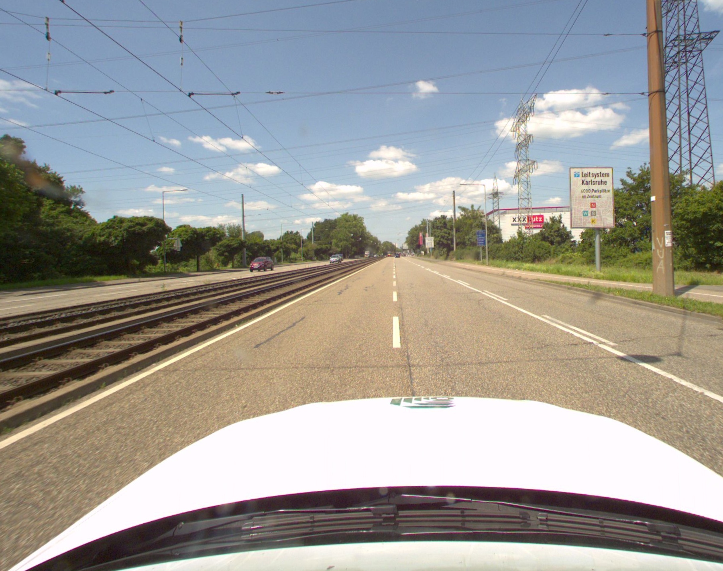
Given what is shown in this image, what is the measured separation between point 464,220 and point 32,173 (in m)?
49.8

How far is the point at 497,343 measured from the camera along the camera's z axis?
643 cm

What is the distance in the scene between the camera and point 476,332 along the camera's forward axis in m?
7.21

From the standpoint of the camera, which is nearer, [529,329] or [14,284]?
[529,329]

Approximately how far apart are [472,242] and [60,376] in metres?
46.2

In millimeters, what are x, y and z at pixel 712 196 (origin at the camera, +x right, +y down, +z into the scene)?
(19387, -4750, 18605)

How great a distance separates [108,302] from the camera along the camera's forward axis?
16.9 m

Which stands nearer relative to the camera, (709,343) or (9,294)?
(709,343)

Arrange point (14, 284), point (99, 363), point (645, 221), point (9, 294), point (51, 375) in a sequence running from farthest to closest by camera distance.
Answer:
point (14, 284) > point (645, 221) > point (9, 294) > point (99, 363) > point (51, 375)

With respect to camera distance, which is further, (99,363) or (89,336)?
(89,336)

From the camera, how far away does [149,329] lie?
10.4m

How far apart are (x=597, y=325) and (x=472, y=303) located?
13.8 feet

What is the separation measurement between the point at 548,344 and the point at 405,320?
3453 mm

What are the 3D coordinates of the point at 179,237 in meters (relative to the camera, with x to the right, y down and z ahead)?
(-20.04, -5.51, 47.07)

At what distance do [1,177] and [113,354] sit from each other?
26047 mm

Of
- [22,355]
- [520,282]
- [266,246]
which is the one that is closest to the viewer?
[22,355]

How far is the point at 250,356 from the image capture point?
6485 mm

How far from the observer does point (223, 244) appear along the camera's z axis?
2301 inches

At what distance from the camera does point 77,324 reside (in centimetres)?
1222

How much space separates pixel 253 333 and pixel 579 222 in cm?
1763

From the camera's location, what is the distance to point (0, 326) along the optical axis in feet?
36.9

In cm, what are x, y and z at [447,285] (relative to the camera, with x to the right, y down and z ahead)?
(403, 0, 1755)

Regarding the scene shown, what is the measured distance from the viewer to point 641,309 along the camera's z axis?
883cm
